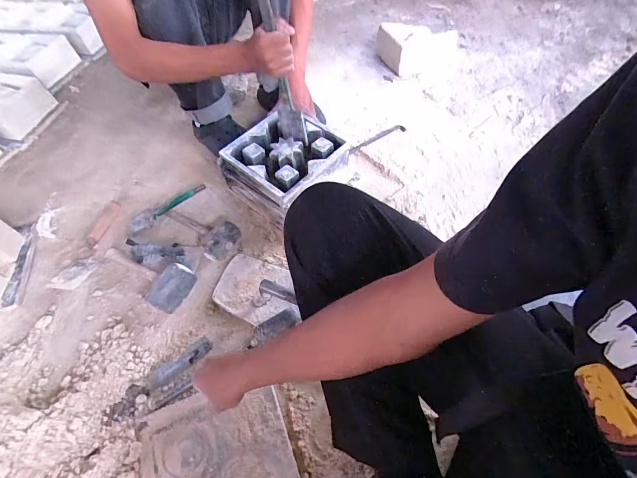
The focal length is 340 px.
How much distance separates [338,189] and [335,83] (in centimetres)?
76.5

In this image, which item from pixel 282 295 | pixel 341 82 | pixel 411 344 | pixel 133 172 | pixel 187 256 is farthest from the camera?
pixel 341 82

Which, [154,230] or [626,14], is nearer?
[154,230]

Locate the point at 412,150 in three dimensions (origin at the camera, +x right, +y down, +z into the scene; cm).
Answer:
(25.4, -23.7, 90.2)

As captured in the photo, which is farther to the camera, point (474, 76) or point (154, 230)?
point (474, 76)

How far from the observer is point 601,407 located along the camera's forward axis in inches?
9.11

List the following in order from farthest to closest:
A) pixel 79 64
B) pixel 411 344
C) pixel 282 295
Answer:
pixel 79 64 > pixel 282 295 > pixel 411 344

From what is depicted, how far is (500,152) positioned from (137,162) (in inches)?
39.95

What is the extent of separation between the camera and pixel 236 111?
3.277 feet

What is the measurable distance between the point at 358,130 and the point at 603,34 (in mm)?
977

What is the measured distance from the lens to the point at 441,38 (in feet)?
3.699

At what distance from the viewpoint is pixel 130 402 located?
618 mm

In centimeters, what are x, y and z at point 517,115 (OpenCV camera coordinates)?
(57.4, -35.4, 96.6)

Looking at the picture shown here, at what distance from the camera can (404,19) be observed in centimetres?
132.1

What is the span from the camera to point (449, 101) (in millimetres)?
1053

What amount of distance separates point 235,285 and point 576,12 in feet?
5.364

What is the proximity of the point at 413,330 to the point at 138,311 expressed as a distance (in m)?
0.643

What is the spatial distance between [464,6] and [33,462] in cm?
182.3

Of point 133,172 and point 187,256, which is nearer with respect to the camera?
point 187,256

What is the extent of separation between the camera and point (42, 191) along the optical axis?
0.947 m

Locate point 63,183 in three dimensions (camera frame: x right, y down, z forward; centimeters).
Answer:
(-72.1, -15.6, 94.8)

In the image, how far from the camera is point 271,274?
2.439 feet

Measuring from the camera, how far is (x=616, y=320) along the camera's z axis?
0.205 metres
